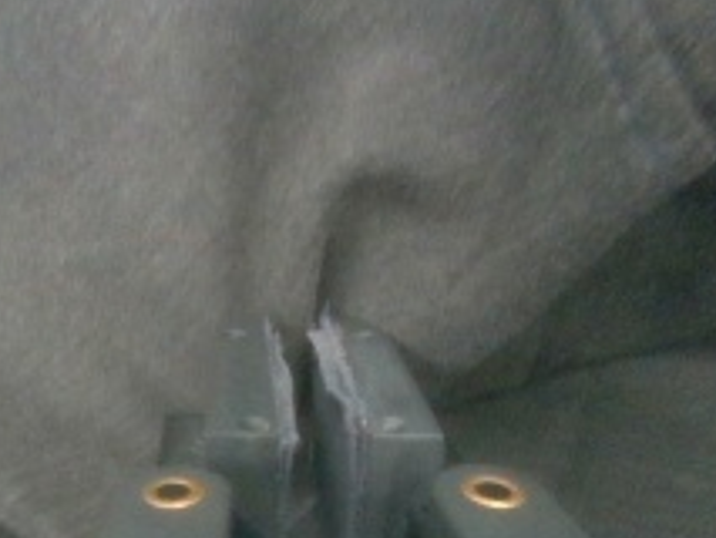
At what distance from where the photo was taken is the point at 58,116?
11.7 centimetres

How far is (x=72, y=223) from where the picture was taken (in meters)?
0.117

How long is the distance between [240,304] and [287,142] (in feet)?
0.083

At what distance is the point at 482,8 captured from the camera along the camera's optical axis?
0.331ft

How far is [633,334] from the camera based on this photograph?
0.439ft

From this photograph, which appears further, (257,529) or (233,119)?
(233,119)

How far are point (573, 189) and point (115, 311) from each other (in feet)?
0.230

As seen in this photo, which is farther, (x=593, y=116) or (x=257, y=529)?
(x=593, y=116)

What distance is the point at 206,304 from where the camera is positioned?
0.370 ft

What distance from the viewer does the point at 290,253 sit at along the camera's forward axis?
0.107 meters

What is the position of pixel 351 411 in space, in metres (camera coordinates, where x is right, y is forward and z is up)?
(-0.001, 0.082, -0.016)

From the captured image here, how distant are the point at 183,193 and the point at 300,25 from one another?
30 mm

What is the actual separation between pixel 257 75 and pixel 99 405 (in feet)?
0.191

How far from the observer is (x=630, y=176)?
102 mm

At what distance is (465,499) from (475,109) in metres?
0.053

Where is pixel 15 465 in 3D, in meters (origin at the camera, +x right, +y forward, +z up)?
(-0.059, 0.116, -0.034)

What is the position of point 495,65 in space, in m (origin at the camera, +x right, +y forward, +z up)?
(0.017, 0.102, 0.026)

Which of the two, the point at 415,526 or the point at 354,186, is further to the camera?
the point at 354,186

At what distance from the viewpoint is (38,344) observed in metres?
0.116

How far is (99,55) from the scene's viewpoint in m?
0.113
